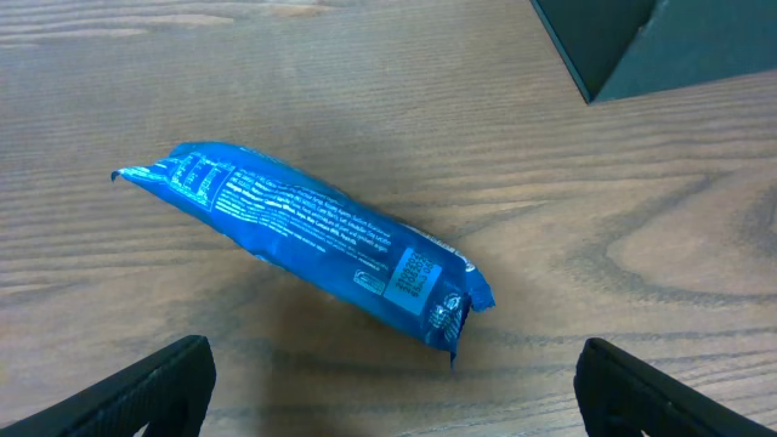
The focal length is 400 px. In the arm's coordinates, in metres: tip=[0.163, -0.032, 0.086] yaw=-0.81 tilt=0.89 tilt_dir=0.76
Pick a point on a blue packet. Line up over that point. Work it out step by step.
Blue packet: at (381, 265)
Going straight down, the gripper lands at: (388, 380)
Gap right in the picture ≈ -0.003 m
Gap up in the picture ≈ 0.043 m
Picture right, in the arm's axes = (cos(yaw), sin(yaw)) = (cos(-0.81), sin(-0.81)) = (0.689, -0.724)
Picture up, in the arm's axes = (-sin(yaw), cos(yaw)) = (0.724, 0.689)
Move = gap right × picture right + gap up × picture up = -0.003 × (0.689, -0.724) + 0.043 × (0.724, 0.689) = (0.029, 0.032) m
Goal = tip + move = (0.163, -0.032) + (0.029, 0.032) = (0.192, 0.000) m
Distance to move = √(0.029² + 0.032²) = 0.043 m
Lined up to begin with (within 0.02 m)? 0.043 ≥ 0.02, so no
